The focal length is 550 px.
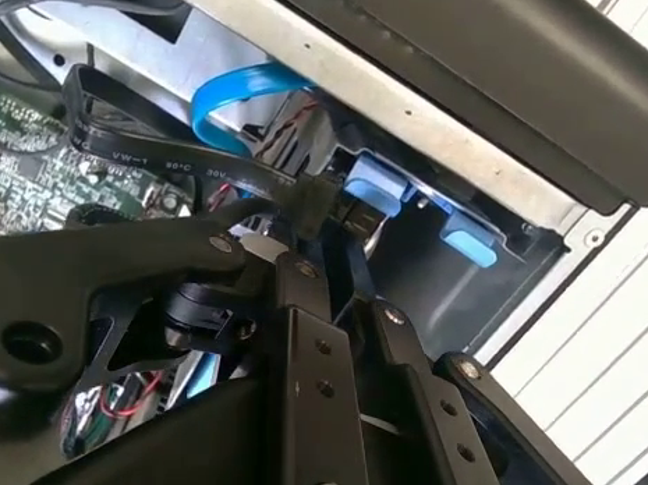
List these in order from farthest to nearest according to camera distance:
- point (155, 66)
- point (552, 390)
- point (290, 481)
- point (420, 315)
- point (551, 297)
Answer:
1. point (552, 390)
2. point (420, 315)
3. point (155, 66)
4. point (551, 297)
5. point (290, 481)

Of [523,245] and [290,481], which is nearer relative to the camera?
[290,481]

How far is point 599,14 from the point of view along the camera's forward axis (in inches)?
5.31

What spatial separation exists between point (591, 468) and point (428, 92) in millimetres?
385

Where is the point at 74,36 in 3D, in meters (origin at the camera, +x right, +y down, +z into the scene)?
(-0.124, -0.102, 0.270)

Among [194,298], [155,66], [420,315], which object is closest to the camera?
[194,298]

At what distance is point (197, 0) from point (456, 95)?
6.3 centimetres

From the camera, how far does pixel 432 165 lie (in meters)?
0.154

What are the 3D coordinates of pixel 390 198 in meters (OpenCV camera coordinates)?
(0.018, -0.012, 0.153)

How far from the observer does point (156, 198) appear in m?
0.292

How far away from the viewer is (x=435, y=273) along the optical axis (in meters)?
0.218

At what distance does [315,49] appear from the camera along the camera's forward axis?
12.7 cm

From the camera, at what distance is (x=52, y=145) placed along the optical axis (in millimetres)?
279

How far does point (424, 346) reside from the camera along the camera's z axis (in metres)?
0.199

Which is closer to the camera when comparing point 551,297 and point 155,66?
point 551,297

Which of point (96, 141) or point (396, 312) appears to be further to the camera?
point (396, 312)

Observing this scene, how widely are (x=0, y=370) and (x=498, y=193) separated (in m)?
0.118

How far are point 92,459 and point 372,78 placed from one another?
0.327 ft

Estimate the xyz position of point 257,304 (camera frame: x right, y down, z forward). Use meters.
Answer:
(-0.014, 0.013, 0.112)

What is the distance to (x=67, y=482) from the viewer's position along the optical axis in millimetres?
58

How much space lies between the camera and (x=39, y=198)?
0.951ft

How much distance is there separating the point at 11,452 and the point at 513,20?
0.417 feet

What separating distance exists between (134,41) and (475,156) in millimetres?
124
